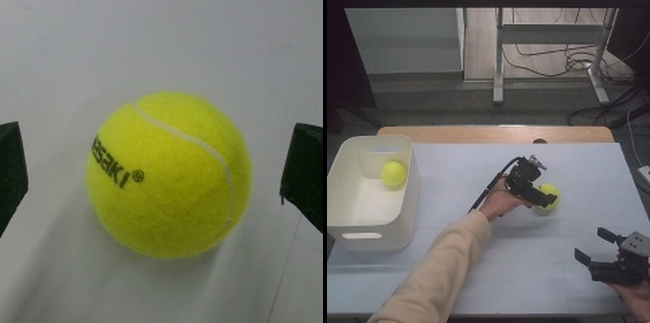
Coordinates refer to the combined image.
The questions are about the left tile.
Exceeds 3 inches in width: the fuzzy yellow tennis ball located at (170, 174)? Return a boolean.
False
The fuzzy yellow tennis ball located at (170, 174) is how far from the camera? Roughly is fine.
4 inches.
